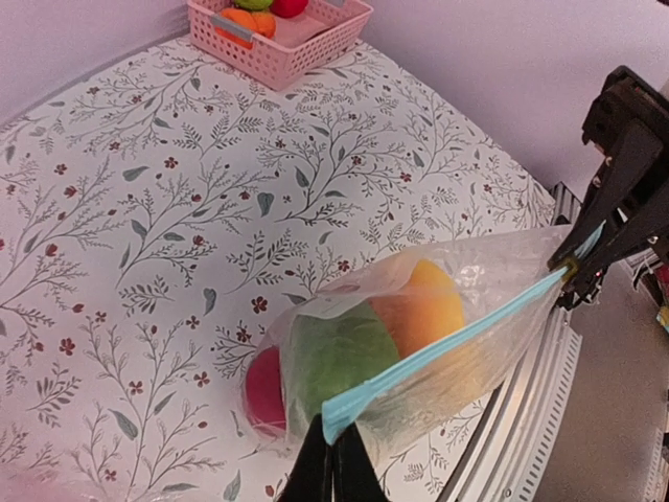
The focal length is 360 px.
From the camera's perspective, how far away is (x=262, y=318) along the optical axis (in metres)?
0.339

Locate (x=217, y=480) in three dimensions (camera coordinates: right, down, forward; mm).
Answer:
(-99, 204, 255)

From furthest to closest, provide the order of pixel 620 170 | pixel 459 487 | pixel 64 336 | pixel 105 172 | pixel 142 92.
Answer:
pixel 142 92 > pixel 105 172 > pixel 459 487 > pixel 64 336 > pixel 620 170

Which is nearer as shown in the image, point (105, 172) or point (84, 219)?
point (84, 219)

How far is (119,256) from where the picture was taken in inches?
12.51

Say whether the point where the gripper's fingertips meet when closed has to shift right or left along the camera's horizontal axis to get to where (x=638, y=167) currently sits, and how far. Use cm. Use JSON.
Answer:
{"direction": "right", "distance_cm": 13.3}

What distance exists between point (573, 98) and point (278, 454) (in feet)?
2.420

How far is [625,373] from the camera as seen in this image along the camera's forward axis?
46.8cm

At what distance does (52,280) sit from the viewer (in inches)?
11.09

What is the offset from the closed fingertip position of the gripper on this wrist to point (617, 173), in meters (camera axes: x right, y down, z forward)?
(0.124, -0.084, 0.025)

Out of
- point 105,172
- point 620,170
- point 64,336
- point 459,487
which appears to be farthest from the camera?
point 105,172

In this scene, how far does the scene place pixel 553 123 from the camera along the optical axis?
591 millimetres

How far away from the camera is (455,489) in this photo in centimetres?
30.7

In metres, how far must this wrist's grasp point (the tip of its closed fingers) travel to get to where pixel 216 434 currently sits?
0.237

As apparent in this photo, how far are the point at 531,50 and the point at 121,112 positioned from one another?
0.693 meters

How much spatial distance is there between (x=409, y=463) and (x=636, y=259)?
722mm

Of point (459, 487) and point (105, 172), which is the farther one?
point (105, 172)

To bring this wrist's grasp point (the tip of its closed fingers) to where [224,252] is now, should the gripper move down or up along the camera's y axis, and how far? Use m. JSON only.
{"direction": "up", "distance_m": 0.045}

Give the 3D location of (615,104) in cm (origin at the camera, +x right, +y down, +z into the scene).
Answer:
(13.5, -6.8, 12.3)

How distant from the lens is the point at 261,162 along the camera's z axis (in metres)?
0.425

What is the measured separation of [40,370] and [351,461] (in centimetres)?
33.2

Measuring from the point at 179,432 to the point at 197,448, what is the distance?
0.068 feet

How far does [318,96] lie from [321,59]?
91 millimetres

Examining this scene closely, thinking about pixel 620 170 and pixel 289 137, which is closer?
pixel 620 170

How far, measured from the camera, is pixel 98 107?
38.9cm

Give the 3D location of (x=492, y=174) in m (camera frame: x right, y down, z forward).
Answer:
(0.282, -0.126, 0.571)

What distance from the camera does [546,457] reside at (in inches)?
13.87
